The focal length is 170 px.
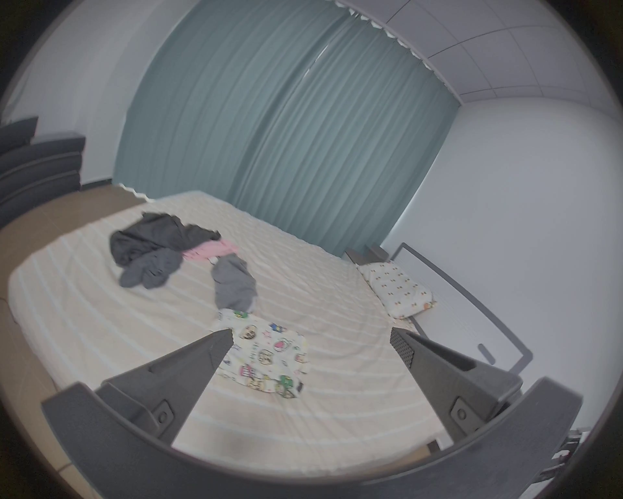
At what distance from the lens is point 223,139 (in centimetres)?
124.6

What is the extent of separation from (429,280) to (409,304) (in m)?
0.326

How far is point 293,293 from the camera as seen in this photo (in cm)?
77.3

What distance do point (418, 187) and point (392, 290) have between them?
1.322m

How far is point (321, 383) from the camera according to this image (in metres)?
0.431

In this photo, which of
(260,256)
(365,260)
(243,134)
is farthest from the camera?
(365,260)

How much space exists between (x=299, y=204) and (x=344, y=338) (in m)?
1.315

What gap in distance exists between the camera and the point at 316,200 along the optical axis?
5.425ft

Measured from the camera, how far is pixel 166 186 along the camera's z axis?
1.320 m

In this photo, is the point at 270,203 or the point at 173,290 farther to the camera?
the point at 270,203

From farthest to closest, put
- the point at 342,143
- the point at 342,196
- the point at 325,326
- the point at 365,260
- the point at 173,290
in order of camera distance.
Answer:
the point at 365,260
the point at 342,196
the point at 342,143
the point at 325,326
the point at 173,290

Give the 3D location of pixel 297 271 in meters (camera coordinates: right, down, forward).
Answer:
(-0.077, 0.125, 0.982)

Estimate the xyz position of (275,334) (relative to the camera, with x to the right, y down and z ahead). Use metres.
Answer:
(-0.103, 0.255, 0.467)

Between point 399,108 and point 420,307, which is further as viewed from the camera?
point 399,108

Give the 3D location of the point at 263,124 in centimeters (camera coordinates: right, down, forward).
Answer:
(-41.5, -111.5, 125.8)

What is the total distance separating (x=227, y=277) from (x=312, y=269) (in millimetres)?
622

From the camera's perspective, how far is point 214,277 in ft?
1.889

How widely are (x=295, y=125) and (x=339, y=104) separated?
467mm

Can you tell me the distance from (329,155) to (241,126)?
85.4 centimetres

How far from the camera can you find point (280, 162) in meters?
1.453

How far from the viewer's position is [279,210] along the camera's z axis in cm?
164.5

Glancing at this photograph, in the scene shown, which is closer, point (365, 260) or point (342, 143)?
point (342, 143)

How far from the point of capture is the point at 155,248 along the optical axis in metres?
0.459
